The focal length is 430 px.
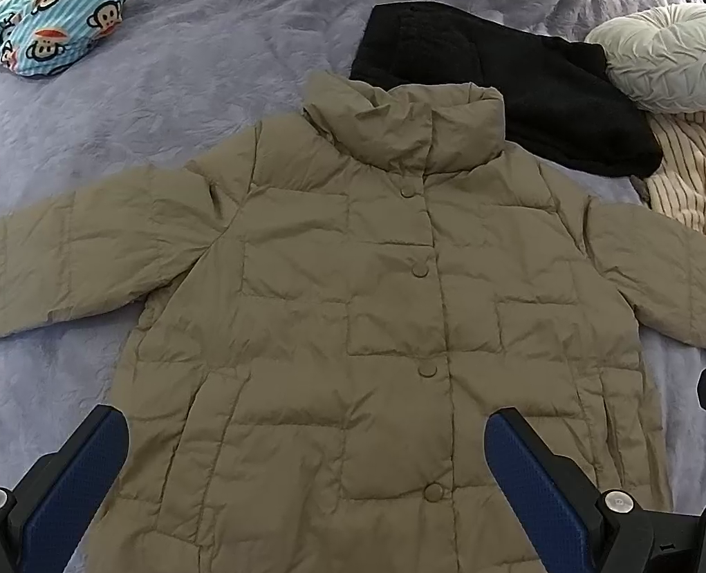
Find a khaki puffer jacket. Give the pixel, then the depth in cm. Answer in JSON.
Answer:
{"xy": [369, 340], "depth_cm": 38.4}

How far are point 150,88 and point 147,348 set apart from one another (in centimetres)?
40.3

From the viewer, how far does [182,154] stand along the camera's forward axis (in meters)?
0.47

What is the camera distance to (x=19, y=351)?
1.139 feet

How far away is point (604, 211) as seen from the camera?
1.597 feet

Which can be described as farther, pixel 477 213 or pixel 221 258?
pixel 477 213

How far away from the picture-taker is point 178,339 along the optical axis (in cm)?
36.8

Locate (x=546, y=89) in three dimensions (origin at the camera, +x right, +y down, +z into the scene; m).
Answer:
(0.297, -0.289, 0.541)

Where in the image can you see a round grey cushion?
[680,57]

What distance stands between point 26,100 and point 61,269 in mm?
411

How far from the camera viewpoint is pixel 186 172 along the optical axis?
441mm

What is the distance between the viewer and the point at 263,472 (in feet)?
1.04

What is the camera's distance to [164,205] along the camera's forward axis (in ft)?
1.36

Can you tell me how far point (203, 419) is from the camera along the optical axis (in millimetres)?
335

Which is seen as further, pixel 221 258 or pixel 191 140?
pixel 191 140

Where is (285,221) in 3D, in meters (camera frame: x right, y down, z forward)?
(-0.070, -0.068, 0.440)

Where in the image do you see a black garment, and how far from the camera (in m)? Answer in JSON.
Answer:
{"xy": [544, 88], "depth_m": 0.542}

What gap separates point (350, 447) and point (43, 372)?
313mm

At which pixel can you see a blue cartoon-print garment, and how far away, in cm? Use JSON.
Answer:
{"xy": [58, 22], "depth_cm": 49.5}

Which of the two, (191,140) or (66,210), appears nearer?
(66,210)

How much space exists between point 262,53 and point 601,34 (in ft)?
1.97
